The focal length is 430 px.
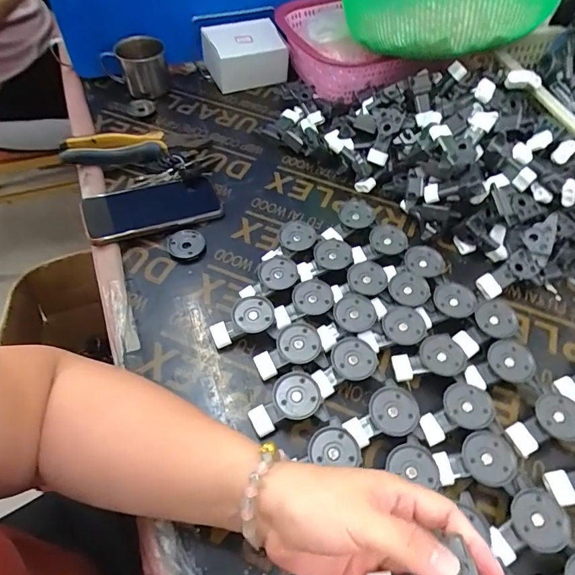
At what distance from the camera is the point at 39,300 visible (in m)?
0.803

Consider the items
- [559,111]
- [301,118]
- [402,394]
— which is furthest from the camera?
[301,118]

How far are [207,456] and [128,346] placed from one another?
0.597 feet

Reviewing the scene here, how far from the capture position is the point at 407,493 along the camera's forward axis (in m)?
0.283

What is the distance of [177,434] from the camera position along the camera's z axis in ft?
1.038

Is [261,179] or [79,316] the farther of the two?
[79,316]

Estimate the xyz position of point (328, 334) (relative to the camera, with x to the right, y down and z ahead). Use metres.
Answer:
(0.043, 0.049, 0.446)

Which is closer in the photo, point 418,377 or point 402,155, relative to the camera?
point 418,377

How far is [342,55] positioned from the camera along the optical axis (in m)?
0.665

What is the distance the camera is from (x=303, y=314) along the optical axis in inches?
17.66

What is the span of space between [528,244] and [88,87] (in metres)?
0.679

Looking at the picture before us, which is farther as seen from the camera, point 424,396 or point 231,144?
point 231,144

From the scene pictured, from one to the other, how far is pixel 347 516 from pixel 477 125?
19.03 inches

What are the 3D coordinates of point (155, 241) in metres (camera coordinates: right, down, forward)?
(-0.159, -0.055, 0.517)

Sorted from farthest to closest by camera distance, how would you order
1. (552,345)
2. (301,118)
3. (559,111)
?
(301,118) > (559,111) > (552,345)

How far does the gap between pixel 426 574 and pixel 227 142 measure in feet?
1.836

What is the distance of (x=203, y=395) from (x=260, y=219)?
237 millimetres

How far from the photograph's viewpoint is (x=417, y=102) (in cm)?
58.2

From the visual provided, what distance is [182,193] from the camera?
0.556 metres

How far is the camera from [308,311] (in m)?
0.450

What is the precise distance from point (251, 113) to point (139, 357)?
42.9 centimetres

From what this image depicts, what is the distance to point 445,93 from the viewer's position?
1.939ft

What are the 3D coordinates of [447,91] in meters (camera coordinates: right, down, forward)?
(0.219, -0.269, 0.590)
